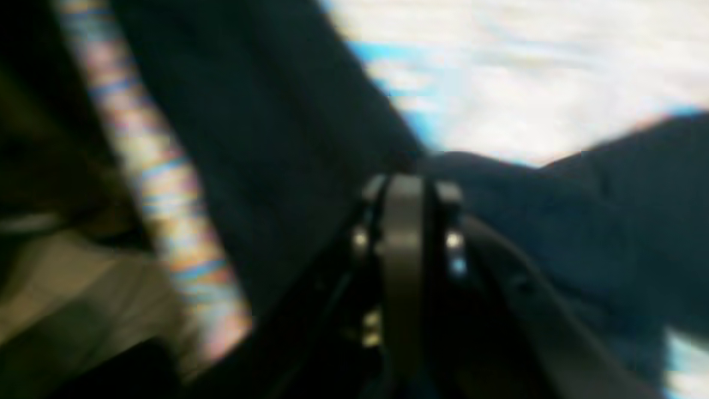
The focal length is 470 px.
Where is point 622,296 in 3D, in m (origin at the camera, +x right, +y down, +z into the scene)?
(0.114, 0.041, 0.183)

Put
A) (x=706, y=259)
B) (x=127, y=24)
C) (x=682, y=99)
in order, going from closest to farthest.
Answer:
(x=706, y=259) → (x=682, y=99) → (x=127, y=24)

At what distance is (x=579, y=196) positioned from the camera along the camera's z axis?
20.8 cm

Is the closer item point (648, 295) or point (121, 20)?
point (648, 295)

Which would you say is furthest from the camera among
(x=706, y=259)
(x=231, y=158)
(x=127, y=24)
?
(x=127, y=24)

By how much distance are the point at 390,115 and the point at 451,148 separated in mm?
43

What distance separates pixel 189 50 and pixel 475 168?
8.50 inches

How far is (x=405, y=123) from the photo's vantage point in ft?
0.890

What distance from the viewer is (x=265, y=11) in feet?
1.111

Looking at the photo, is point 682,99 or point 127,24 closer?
point 682,99

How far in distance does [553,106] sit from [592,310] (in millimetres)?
118

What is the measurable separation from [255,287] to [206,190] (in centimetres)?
7.2

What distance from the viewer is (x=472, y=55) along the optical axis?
0.910 feet

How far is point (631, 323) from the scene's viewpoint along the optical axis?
0.179 m

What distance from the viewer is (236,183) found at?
28.7cm

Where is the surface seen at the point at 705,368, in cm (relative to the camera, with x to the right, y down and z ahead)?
(14.5, 6.9, 17.1)

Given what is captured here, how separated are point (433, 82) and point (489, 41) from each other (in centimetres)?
4.2

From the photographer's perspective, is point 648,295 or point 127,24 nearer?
point 648,295

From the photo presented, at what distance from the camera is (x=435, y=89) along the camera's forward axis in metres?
0.275

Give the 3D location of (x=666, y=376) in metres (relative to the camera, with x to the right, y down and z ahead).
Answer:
(0.127, 0.072, 0.171)

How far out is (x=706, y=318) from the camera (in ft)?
0.562

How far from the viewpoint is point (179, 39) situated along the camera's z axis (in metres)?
0.352

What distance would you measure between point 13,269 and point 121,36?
3.857ft
